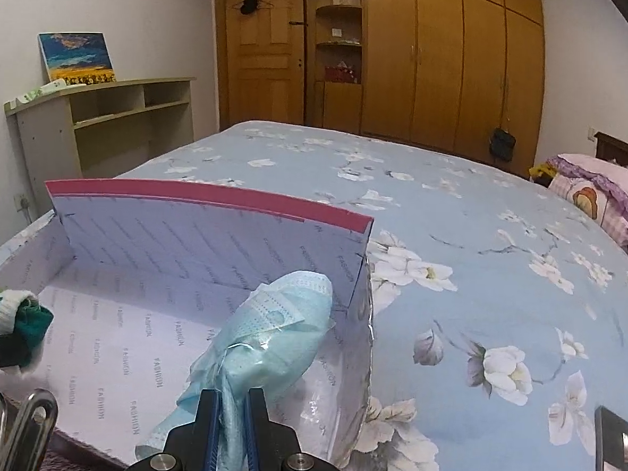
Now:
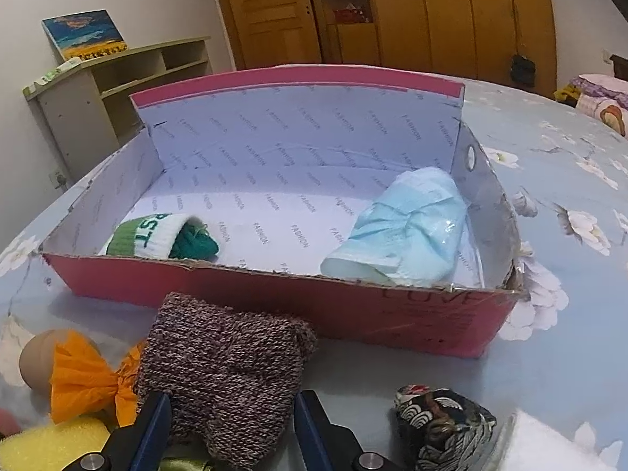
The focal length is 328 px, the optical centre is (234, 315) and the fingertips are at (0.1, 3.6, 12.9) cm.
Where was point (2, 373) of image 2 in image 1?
out of view
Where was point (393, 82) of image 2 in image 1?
[290, 210]
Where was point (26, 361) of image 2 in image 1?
out of view
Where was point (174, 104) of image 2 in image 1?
[80, 200]
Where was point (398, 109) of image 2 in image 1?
[294, 238]
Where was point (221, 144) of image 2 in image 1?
[123, 245]
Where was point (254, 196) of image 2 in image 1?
[136, 313]
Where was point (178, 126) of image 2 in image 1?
[85, 220]
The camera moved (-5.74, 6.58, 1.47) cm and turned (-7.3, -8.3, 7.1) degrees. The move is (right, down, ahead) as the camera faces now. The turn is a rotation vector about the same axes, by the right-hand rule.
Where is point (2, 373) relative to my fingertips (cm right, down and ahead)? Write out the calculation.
Same point in image 1: out of view, so can't triangulate
Depth by eye ≈ 19.0 cm
Right of the camera ≈ -16.7 cm
Down from the camera ≈ 4.2 cm
Offset = (right, down, depth) − fingertips = (-16.7, 4.2, 19.0) − (0.1, 3.6, 12.9) = (-16.8, 0.6, 6.1) cm
Between the fingers? no
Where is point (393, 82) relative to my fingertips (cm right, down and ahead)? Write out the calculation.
Same point in image 1: (290, 210)
Lens distortion: too large to triangulate
Depth by eye ≈ 16.2 cm
Right of the camera ≈ 10.9 cm
Down from the camera ≈ -15.9 cm
Offset = (right, down, depth) − fingertips = (10.9, -15.9, 16.2) − (0.1, 3.6, 12.9) = (10.8, -19.5, 3.3) cm
Between the fingers? no
